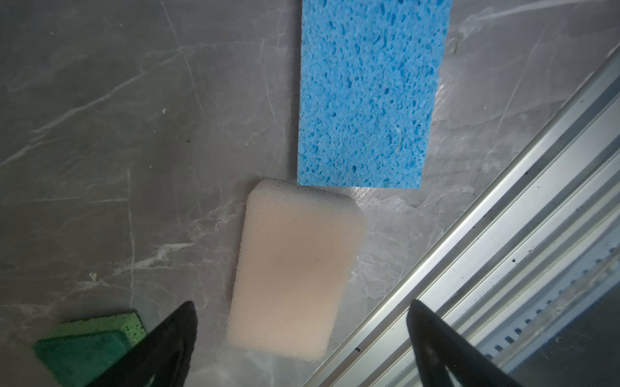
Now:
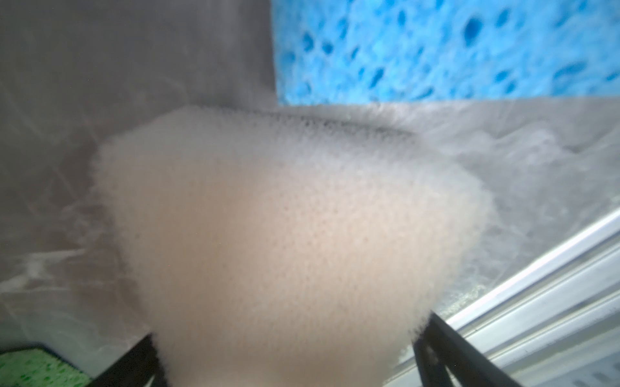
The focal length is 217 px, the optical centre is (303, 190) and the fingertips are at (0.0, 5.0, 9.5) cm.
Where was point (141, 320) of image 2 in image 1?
[205, 293]
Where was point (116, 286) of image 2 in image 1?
[200, 267]
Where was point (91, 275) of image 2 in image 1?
[189, 259]
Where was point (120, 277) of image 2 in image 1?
[204, 261]
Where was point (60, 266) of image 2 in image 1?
[176, 253]
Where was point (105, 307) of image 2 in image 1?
[187, 282]
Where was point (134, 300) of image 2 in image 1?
[206, 277]
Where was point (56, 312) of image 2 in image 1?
[157, 284]
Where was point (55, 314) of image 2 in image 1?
[156, 286]
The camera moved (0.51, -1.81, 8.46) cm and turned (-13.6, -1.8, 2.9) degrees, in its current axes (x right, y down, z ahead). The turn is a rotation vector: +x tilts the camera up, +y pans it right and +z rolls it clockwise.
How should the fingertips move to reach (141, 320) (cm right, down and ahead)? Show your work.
Match in image 1: (205, 293)
Lens distortion: small
With the camera's turn undone = (205, 293) rotated by (13.6, 1.8, -2.9) degrees = (224, 239)
Shift in x = 224 − 141 = 83 px
Pixels from centre = 224 − 303 = -79 px
Depth = (focal length × move right − pixels from centre × move ahead) / shift = (217 × 0.51 − (-79) × 8.46) / 83 = (110.67 − (-668.34)) / 83 = 779.01 / 83 = 9.4 cm
Right of the camera ≈ -7.0 cm
Down from the camera ≈ 5.3 cm
From the fingertips = (right, down, depth) − fingertips = (-7.0, 5.3, 9.4) − (0.0, 5.0, 9.5) = (-7.0, 0.3, -0.1) cm
Would closing now pinch that exact spot? no
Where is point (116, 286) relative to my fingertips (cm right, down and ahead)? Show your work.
Match in image 1: (200, 267)
Lens distortion: small
With the camera's turn undone = (200, 267) rotated by (13.6, 1.8, -2.9) degrees = (216, 216)
Shift in x = 216 − 116 = 100 px
Pixels from centre = 216 − 303 = -87 px
Depth = (focal length × move right − pixels from centre × move ahead) / shift = (217 × 0.51 − (-87) × 8.46) / 100 = (110.67 − (-736.02)) / 100 = 846.69 / 100 = 8.5 cm
Right of the camera ≈ -7.3 cm
Down from the camera ≈ 3.5 cm
From the fingertips = (right, down, depth) − fingertips = (-7.3, 3.5, 8.5) − (0.0, 5.0, 9.5) = (-7.3, -1.5, -1.0) cm
Would closing now pinch that exact spot? no
